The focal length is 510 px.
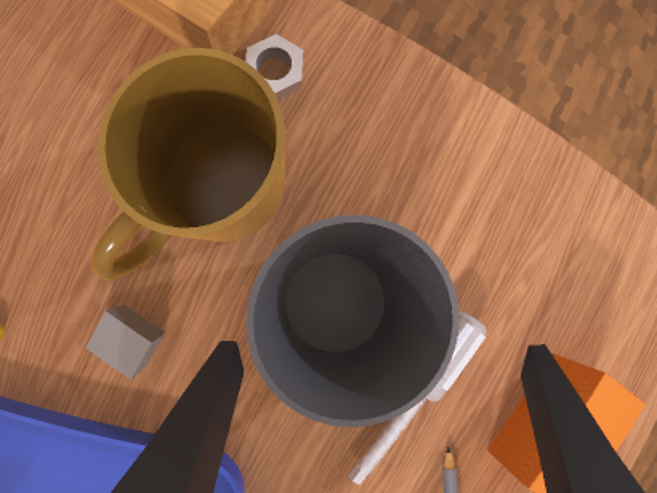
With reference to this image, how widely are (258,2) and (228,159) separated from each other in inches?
3.58

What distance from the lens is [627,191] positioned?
309 mm

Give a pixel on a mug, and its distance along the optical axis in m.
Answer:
(188, 156), 0.280 m

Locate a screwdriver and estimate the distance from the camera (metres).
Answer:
(462, 354), 0.273 metres

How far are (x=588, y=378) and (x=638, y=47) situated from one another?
1.18 meters

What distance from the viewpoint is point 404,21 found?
100.3cm

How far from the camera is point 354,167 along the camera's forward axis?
0.959ft

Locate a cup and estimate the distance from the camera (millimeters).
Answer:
(353, 320), 288 millimeters

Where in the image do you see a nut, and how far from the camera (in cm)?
(281, 53), 28.0 cm

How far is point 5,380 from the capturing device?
273 millimetres

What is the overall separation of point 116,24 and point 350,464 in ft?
1.01

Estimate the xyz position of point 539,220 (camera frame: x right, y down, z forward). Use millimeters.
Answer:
(132, -17, 302)

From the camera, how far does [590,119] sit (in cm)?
103.9

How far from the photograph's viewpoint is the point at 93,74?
0.28 meters

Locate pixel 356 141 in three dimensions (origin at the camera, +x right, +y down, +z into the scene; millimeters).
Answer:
(16, -61, 293)

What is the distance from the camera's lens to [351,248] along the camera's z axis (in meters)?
0.27

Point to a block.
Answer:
[125,340]

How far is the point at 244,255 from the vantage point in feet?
0.94
